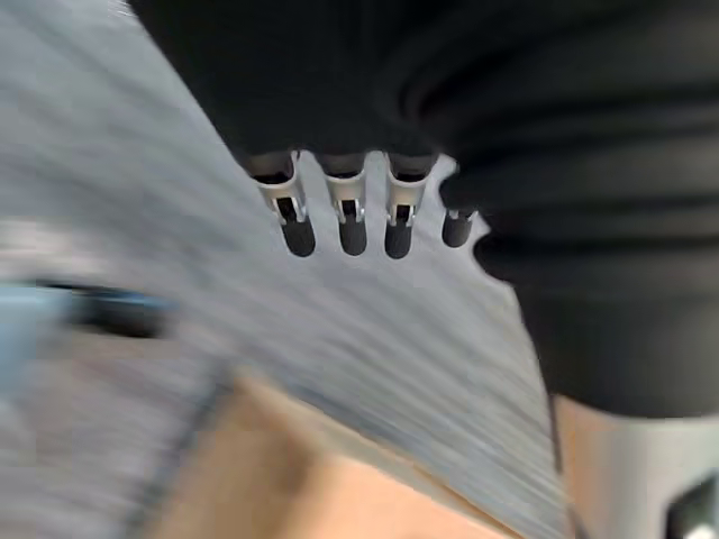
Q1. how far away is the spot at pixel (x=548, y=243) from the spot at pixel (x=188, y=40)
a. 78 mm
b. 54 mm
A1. a.

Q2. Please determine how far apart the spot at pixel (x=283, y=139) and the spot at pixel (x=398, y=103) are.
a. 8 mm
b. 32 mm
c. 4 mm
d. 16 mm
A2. b.

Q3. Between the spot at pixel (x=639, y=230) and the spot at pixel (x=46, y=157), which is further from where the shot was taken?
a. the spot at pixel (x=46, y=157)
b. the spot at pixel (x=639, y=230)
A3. a.

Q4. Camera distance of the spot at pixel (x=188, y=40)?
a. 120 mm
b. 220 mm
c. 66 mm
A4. c.

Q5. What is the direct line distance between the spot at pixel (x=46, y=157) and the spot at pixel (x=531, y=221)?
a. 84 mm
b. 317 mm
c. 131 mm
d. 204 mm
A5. b.

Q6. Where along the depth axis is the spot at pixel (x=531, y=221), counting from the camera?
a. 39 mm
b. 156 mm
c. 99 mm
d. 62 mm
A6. d.

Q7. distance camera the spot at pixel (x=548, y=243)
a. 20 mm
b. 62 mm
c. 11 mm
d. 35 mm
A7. b.

